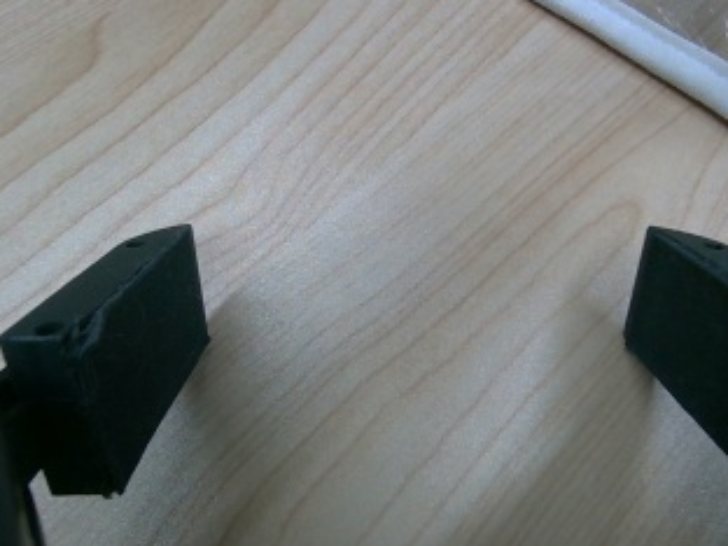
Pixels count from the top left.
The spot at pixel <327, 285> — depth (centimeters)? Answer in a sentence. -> The spot at pixel <327, 285> sits 11.1 cm from the camera.
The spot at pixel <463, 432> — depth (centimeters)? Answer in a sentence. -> The spot at pixel <463, 432> sits 9.9 cm from the camera.
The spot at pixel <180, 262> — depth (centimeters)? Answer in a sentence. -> The spot at pixel <180, 262> sits 8.6 cm from the camera.
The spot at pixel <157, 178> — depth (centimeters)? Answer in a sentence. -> The spot at pixel <157, 178> sits 12.1 cm from the camera.
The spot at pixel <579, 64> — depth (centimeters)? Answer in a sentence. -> The spot at pixel <579, 64> sits 13.3 cm from the camera.
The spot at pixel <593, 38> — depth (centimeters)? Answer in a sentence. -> The spot at pixel <593, 38> sits 13.6 cm from the camera.
